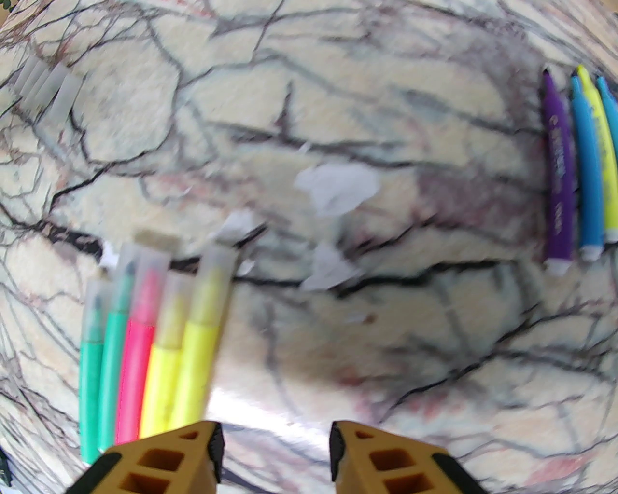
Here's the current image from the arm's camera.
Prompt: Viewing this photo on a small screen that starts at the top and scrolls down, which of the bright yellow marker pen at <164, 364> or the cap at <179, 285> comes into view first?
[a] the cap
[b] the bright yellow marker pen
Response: a

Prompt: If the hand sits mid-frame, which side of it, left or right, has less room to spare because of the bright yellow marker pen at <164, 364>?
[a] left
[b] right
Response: a

